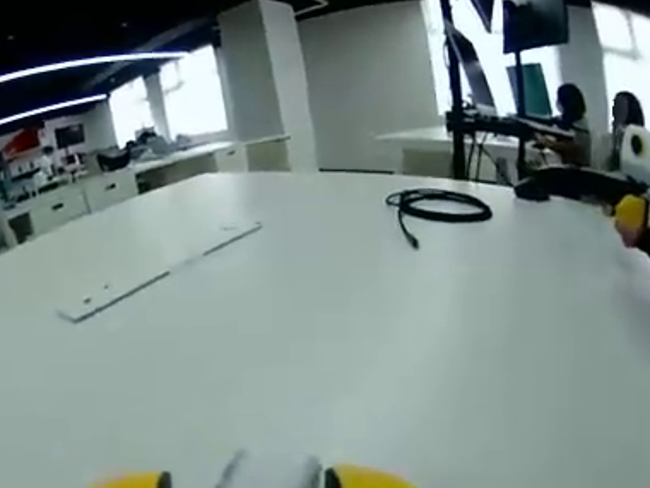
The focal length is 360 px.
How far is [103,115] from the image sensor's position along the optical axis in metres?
5.618

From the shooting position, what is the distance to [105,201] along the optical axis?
2.098m

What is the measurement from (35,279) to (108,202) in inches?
78.85

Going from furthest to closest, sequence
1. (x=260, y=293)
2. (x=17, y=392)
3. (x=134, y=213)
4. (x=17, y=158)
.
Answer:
(x=17, y=158) > (x=134, y=213) > (x=260, y=293) > (x=17, y=392)

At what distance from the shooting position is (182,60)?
5326 mm

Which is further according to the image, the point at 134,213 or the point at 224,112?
the point at 224,112

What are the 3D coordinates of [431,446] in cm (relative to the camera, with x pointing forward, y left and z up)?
(15.6, -5.9, -9.6)

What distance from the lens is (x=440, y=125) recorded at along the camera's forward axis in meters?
4.473

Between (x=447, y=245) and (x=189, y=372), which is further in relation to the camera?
(x=447, y=245)

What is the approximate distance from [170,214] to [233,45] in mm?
4249

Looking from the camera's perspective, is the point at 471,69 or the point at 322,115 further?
the point at 322,115

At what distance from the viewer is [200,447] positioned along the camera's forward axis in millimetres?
157

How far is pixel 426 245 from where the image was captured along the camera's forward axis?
1.354ft

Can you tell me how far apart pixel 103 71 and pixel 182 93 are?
57.92 inches

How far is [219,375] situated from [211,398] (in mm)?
21

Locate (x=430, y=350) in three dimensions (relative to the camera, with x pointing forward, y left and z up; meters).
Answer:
(0.231, -0.074, -0.068)

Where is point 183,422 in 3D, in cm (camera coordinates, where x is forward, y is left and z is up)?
(17.4, 7.7, -10.0)

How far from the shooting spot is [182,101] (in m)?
5.595

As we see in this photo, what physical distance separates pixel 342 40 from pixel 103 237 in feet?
16.834

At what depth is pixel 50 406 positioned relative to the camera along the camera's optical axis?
17.5 cm

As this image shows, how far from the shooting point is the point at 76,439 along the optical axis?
15.1cm

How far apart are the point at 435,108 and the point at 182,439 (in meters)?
4.956

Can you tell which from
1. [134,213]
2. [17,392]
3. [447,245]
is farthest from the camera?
[134,213]
